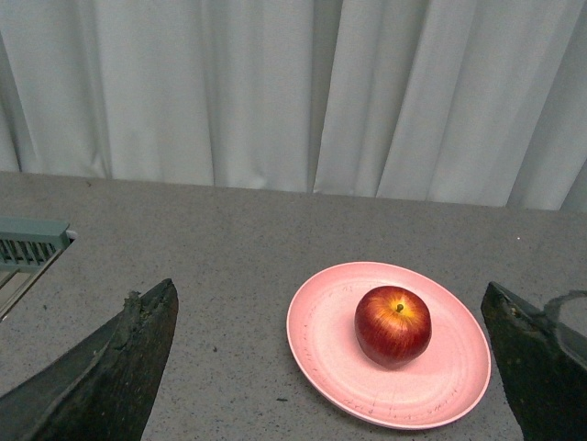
(1) Would a 61 millimetres slot accommodate the apple widthwise? (yes/no)
Solution: No
